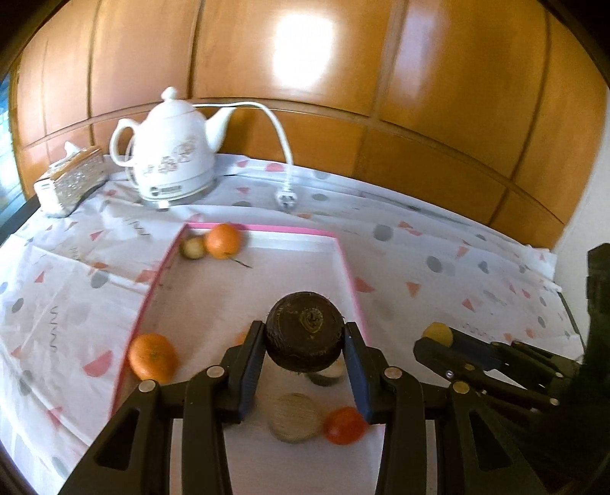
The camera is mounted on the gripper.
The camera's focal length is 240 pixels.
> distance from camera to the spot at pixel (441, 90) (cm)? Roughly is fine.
29
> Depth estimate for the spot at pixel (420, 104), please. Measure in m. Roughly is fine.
0.32
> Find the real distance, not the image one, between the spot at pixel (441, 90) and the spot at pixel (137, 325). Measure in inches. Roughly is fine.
22
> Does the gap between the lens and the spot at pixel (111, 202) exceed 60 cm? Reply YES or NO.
NO
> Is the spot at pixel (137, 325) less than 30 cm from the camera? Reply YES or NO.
YES
